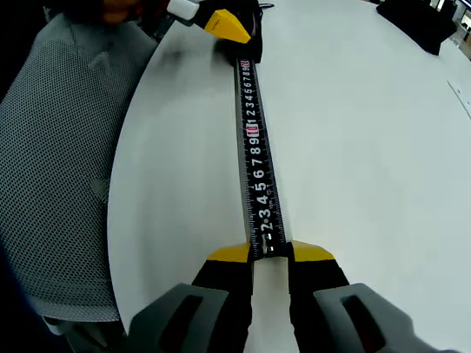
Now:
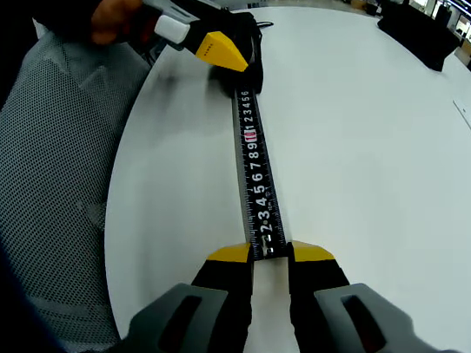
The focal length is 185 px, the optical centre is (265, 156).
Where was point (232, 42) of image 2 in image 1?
[236, 18]
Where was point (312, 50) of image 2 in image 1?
[311, 29]
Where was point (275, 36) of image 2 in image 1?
[275, 18]
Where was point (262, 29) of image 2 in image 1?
[264, 10]
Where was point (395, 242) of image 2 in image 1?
[389, 200]
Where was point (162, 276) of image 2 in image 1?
[163, 228]
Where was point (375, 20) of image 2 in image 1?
[375, 5]
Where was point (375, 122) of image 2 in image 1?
[368, 92]
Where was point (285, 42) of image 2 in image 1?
[285, 22]
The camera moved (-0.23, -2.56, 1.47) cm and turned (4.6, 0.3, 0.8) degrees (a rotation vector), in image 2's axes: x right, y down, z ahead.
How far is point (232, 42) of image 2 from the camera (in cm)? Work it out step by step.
In image 1: (236, 18)
Lens distortion: too large to triangulate
Depth by eye ≈ 14.6 cm
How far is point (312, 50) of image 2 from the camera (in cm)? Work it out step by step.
In image 1: (311, 29)
Lens distortion: too large to triangulate
Depth by eye ≈ 26.1 cm
